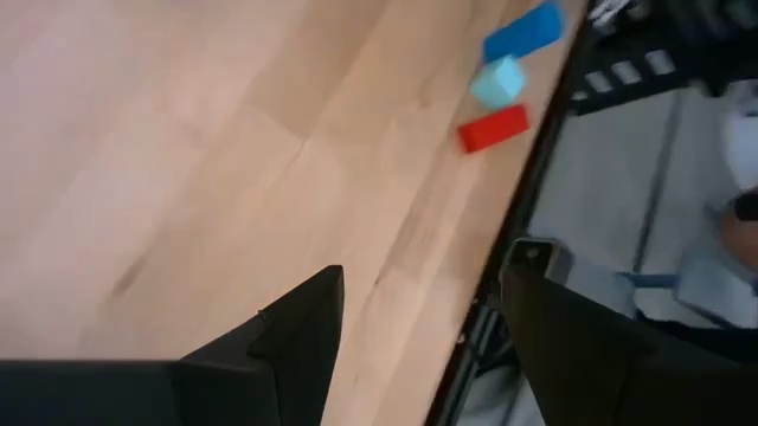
(1) The red block @ column 499, row 126 sits toward which compass direction, east or west, if this photo was taken with the camera level and looking north?
Solution: east
(2) Which way should the gripper drift, left or right, to steer clear of the light cyan cube @ column 499, row 83?
Solution: left
(3) Working up from the photo's lower edge, would the red block @ column 499, row 126 be met sooner than the dark blue block @ column 533, row 31?
Solution: yes
(4) If you slide a card upward over the picture from the bottom, which of the dark blue block @ column 533, row 31 or the red block @ column 499, row 126 disappears later?
Solution: the dark blue block
